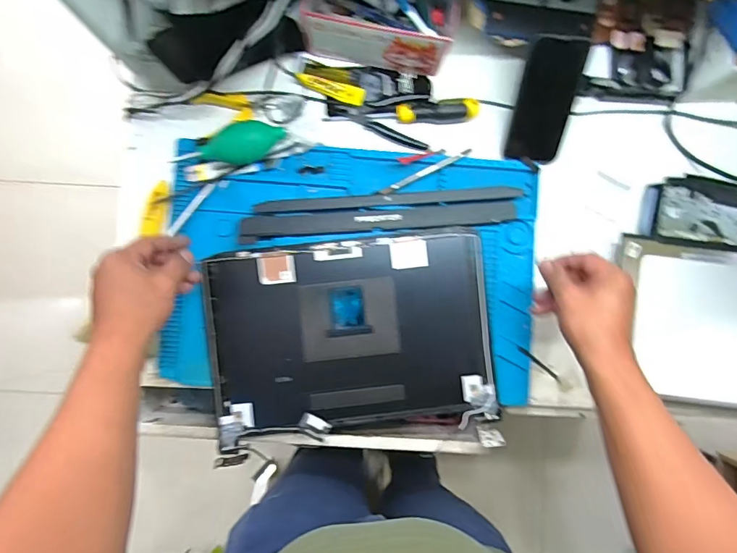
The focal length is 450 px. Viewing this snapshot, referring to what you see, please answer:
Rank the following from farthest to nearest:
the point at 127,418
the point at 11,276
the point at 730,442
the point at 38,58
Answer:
the point at 38,58 > the point at 11,276 > the point at 730,442 > the point at 127,418

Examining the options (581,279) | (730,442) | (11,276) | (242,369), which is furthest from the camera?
(11,276)

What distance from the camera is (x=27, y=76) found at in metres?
1.491

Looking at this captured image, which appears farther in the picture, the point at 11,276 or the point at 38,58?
the point at 38,58

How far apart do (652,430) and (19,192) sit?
5.901 feet

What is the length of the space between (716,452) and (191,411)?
1.376 meters

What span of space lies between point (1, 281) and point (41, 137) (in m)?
0.492

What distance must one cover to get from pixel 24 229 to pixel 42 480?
4.938ft

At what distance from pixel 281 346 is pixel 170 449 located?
3.140 ft

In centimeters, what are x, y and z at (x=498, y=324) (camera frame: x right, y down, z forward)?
(16.9, 6.3, 58.8)

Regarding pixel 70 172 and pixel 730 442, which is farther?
pixel 70 172

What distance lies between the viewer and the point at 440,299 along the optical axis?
58.7 cm

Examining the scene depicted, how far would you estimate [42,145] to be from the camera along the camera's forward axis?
150.3cm

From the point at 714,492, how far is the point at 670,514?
3.6cm

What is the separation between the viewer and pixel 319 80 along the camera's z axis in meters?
0.596

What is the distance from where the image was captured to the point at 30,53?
5.415 ft

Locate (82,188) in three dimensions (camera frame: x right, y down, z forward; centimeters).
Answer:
(-101.7, -31.3, 160.8)

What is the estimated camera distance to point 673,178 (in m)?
0.611

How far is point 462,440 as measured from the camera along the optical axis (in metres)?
0.580

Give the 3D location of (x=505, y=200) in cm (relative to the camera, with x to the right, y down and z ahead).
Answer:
(18.4, -10.1, 60.5)

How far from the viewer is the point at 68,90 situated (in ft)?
5.120

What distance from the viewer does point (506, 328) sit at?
1.926ft

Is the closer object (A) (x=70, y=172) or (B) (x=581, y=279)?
(B) (x=581, y=279)
